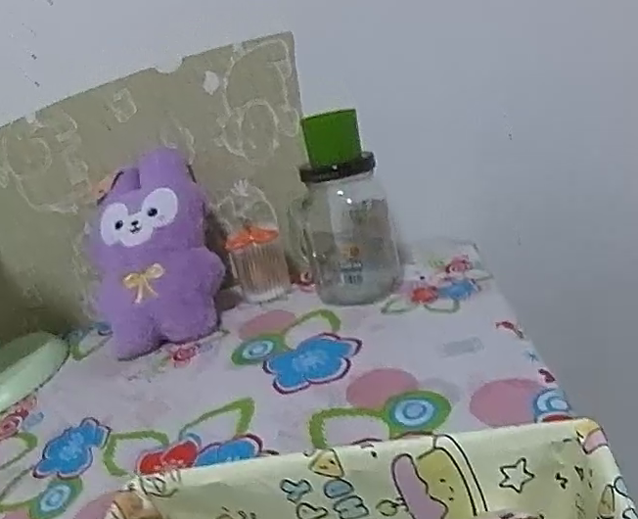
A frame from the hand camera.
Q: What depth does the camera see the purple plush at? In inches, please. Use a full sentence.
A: The estimated depth of the purple plush from the camera is 23.6 inches.
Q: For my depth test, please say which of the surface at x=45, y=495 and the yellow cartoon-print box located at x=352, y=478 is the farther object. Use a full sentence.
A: Seen from the camera, of the surface at x=45, y=495 and the yellow cartoon-print box located at x=352, y=478 the further one is the surface at x=45, y=495.
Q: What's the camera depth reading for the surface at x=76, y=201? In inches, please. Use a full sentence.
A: The surface at x=76, y=201 appears at a camera distance of 27.8 inches.
